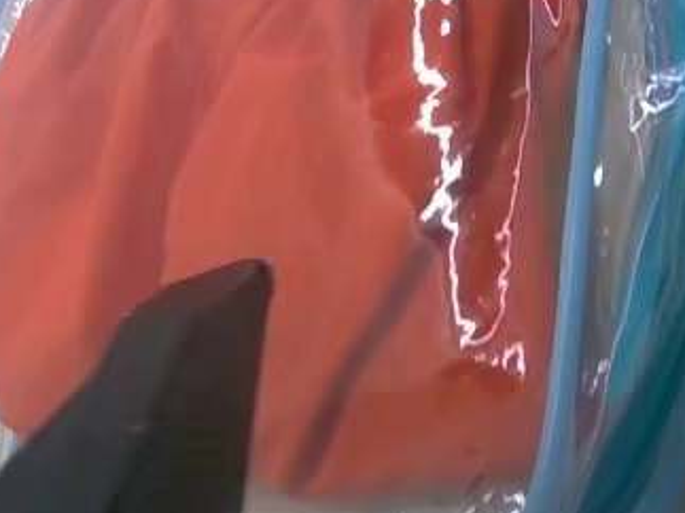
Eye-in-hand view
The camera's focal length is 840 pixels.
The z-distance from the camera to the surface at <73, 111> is 7.4 in.
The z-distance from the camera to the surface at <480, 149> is 5.0 in.
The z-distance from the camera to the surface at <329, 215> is 5.5 in.
